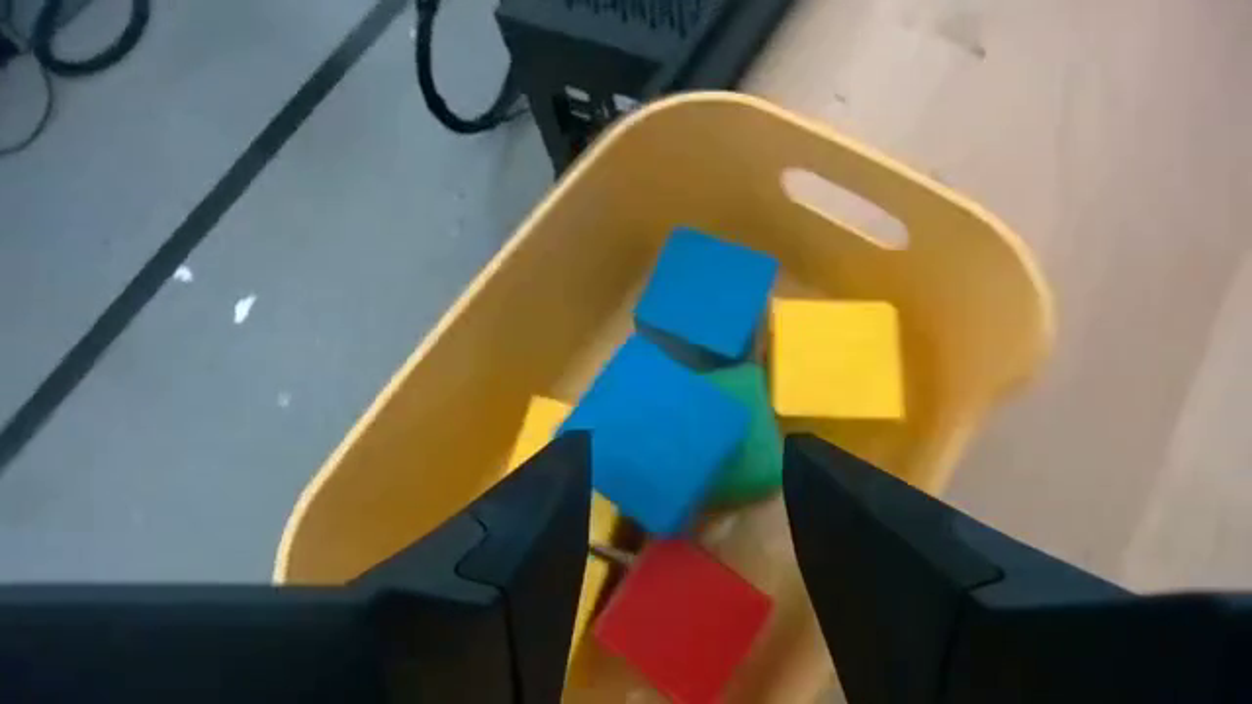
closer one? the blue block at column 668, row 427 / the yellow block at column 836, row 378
The blue block, by the look of it.

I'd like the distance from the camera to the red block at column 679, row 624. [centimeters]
13.1 centimeters.

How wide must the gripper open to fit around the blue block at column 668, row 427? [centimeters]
Best guess: 2.9 centimeters.

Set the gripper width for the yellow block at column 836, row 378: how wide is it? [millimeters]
Best guess: 29 millimeters.

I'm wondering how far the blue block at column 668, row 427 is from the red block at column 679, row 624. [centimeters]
Roughly 4.5 centimeters.

